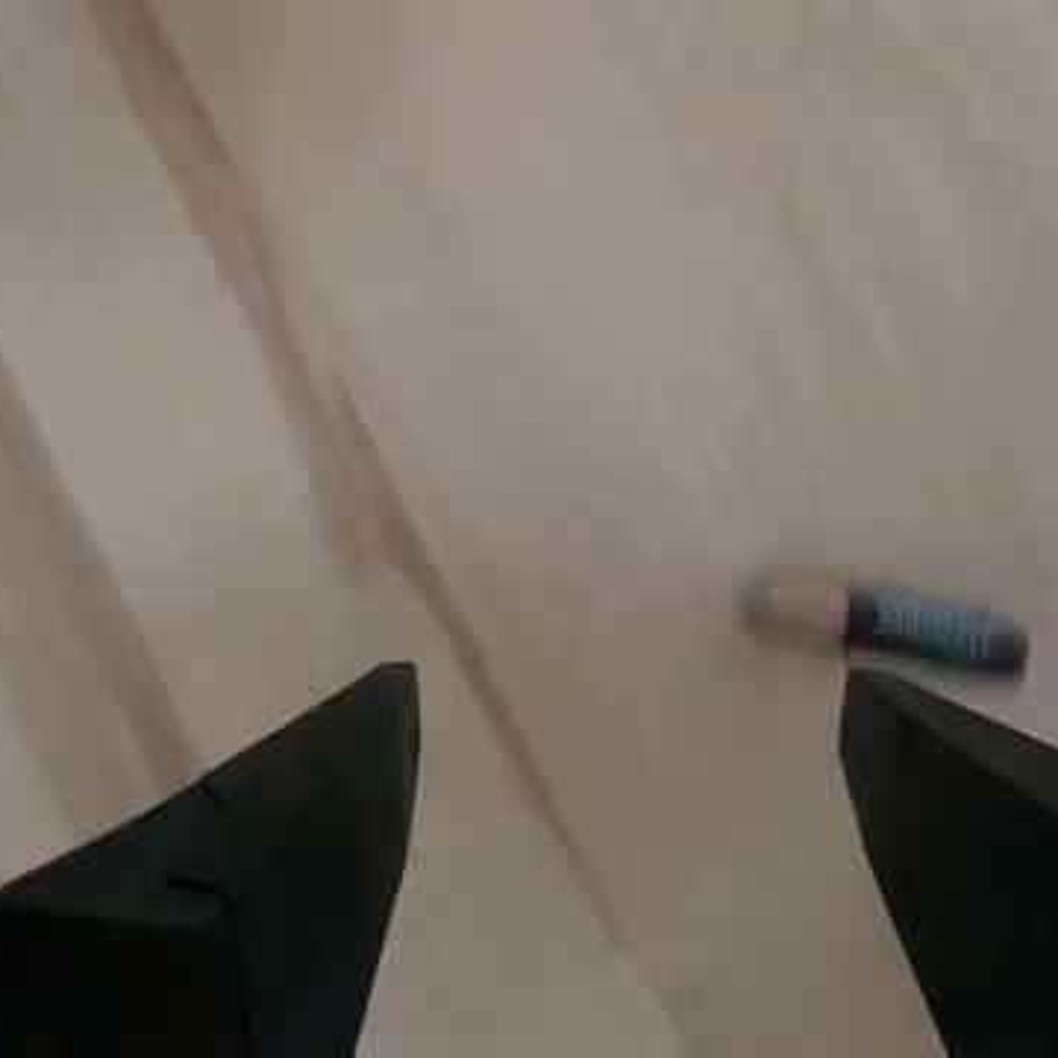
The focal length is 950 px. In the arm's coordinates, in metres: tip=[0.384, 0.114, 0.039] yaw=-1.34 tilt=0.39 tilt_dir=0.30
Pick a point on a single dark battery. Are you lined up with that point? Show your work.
Single dark battery: pixel (894, 621)
Spot straight below the gripper: (620, 658)
Offset right in the image ≈ 0.044 m
Offset up in the image ≈ 0.006 m
Image right, in the arm's axes = (cos(yaw), sin(yaw)) = (cos(-1.34), sin(-1.34)) = (0.229, -0.973)
Image up, in the arm's axes = (-sin(yaw), cos(yaw)) = (0.973, 0.229)
Move = offset right * image right + offset up * image up = 0.044 * (0.229, -0.973) + 0.006 * (0.973, 0.229) = (0.016, -0.041) m
New position = tip + move = (0.384, 0.114) + (0.016, -0.041) = (0.400, 0.073) m
Length of the move = sqrt(0.016^2 + (-0.041)^2) = 0.044 m
Lined up (within 0.02 m)? 0.044 >= 0.02, so no
